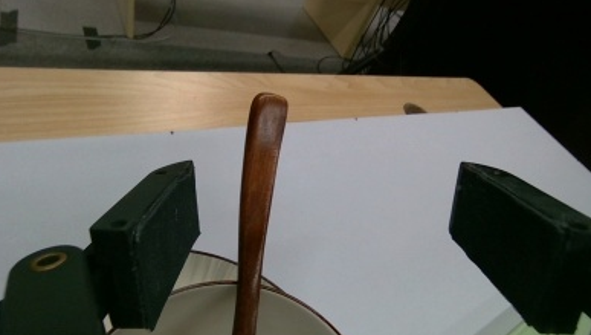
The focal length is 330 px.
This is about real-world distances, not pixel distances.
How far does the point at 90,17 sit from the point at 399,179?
5.473ft

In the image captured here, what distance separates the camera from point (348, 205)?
28.6cm

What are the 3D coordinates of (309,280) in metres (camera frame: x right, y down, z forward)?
(0.009, 0.078, 0.227)

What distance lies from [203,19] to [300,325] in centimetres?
191.7

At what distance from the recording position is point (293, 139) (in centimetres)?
31.2

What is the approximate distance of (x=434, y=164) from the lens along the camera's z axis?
14.67 inches

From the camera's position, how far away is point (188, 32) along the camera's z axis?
165.2cm

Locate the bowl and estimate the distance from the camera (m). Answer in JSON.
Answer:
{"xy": [304, 315], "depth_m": 0.137}

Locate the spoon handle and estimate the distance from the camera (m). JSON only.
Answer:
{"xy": [258, 213], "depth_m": 0.131}

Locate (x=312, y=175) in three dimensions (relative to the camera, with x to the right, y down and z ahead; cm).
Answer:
(1.5, 0.7, 29.2)

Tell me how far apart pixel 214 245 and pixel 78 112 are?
0.166 metres

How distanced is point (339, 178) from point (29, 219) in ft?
0.741

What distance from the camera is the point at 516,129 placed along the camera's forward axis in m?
0.522

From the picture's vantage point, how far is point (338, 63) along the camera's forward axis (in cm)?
199.2

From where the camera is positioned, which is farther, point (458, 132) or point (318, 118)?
point (458, 132)

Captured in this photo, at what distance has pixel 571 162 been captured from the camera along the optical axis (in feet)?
1.700

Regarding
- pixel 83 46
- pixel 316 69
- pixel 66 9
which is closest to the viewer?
pixel 83 46

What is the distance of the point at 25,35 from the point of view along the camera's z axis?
1.265m

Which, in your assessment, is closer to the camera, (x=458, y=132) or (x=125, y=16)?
(x=458, y=132)
